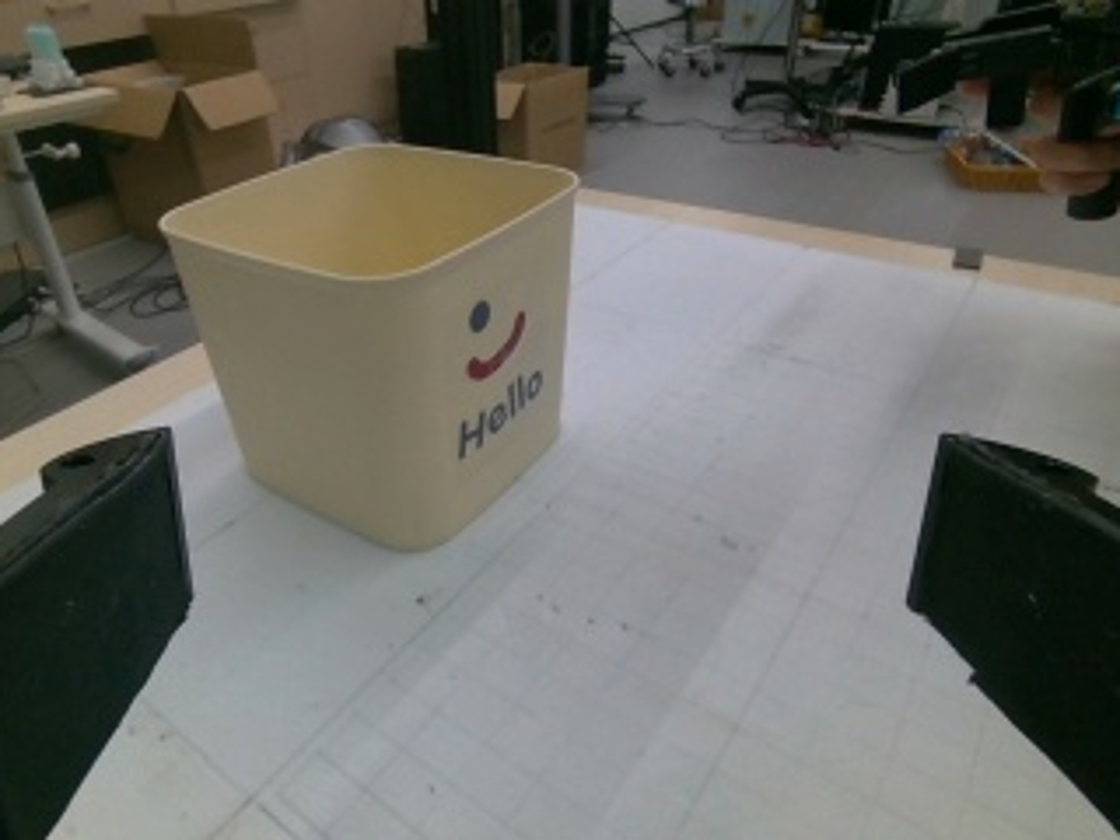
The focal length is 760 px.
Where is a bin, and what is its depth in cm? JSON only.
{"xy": [341, 323], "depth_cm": 29.3}
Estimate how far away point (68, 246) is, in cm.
242.7
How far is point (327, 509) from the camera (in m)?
0.379
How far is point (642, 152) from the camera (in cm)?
292.3
